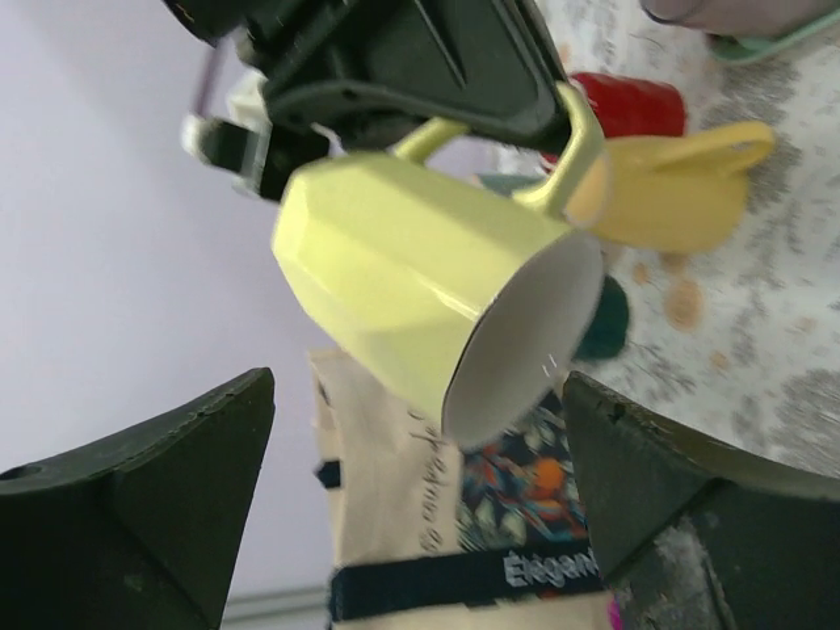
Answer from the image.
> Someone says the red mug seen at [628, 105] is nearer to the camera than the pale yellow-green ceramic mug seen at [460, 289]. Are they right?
No
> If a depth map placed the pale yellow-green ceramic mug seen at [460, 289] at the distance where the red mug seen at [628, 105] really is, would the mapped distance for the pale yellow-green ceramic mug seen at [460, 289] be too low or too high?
Too high
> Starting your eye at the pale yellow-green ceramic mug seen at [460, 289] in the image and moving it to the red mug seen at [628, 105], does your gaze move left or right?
Right
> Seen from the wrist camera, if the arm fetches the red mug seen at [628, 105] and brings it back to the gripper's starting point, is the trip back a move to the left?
Yes
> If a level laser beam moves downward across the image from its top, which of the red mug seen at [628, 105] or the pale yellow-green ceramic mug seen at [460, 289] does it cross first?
The red mug
